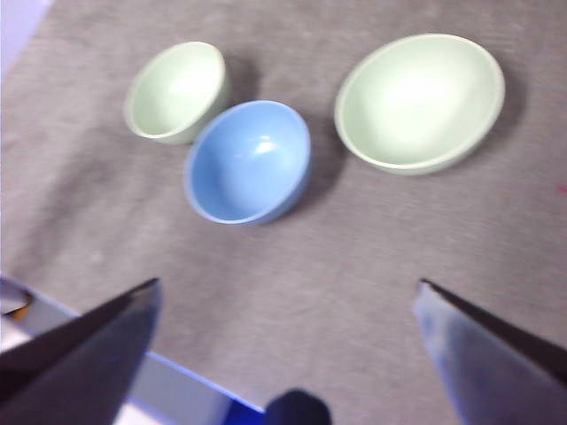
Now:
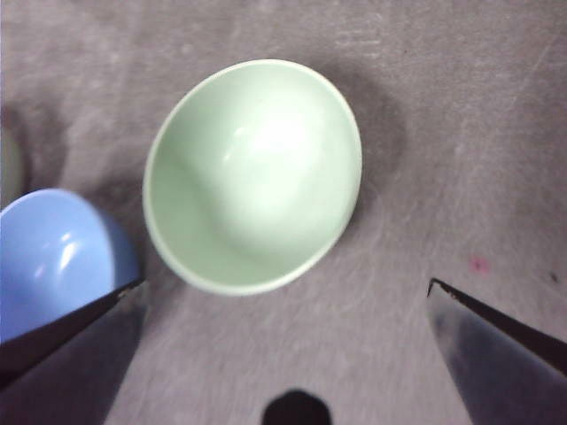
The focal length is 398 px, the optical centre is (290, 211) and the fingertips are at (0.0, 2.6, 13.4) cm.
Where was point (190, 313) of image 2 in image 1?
[337, 202]
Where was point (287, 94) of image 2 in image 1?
[449, 60]
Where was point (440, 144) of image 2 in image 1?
[550, 111]
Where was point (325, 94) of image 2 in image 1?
[482, 59]
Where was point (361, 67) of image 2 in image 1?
[499, 57]
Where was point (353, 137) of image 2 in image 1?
[496, 90]
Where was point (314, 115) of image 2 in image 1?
[465, 76]
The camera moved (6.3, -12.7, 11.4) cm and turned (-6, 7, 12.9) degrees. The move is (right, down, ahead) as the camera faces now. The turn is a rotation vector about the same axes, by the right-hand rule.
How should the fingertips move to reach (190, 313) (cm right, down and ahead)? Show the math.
Same point in image 1: (337, 202)
Lens distortion: small
With the camera's turn undone = (337, 202) rotated by (6, -7, -12.9) degrees = (281, 156)
Shift in y = 156 − 313 = -157 px
Pixels from centre = 156 − 211 = -55 px
Depth = (focal length × move down − pixels from centre × move ahead) ÷ shift = (398 × (-12.7) − (-55) × 11.4) ÷ (-157) = (-5054.6 − (-627)) ÷ (-157) = -4427.6 ÷ (-157) = 28.2 cm
Right of the camera = (x − centre x) × depth ÷ focal length = (190 − 290) × 28.2 ÷ 398 = -7.1 cm
Down from the camera = (y − centre y) × depth ÷ focal length = (313 − 211) × 28.2 ÷ 398 = 7.2 cm
From the fingertips = (right, down, depth) − fingertips = (-7.1, 7.2, 28.2) − (0.0, 2.6, 13.4) = (-7.1, 4.6, 14.8) cm
Between the fingers? no
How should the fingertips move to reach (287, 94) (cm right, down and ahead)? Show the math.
Same point in image 1: (449, 60)
Lens distortion: small
With the camera's turn undone = (449, 60) rotated by (6, -7, -12.9) degrees = (359, -10)
Shift in y = -10 − 94 = -104 px
Pixels from centre = -10 − 211 = -221 px
Depth = (focal length × move down − pixels from centre × move ahead) ÷ shift = (398 × (-12.7) − (-221) × 11.4) ÷ (-104) = (-5054.6 − (-2519.4)) ÷ (-104) = -2535.2 ÷ (-104) = 24.4 cm
Right of the camera = (x − centre x) × depth ÷ focal length = (287 − 290) × 24.4 ÷ 398 = -0.2 cm
Down from the camera = (y − centre y) × depth ÷ focal length = (94 − 211) × 24.4 ÷ 398 = -7.2 cm
From the fingertips = (right, down, depth) − fingertips = (-0.2, -7.2, 24.4) − (0.0, 2.6, 13.4) = (-0.2, -9.8, 11.0) cm
Between the fingers? no
